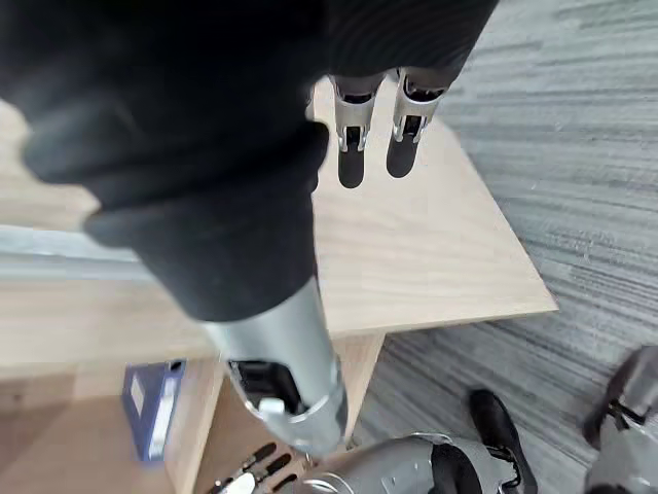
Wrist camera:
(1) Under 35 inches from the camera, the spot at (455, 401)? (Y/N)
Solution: Y
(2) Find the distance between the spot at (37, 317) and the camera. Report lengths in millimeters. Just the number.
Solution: 105
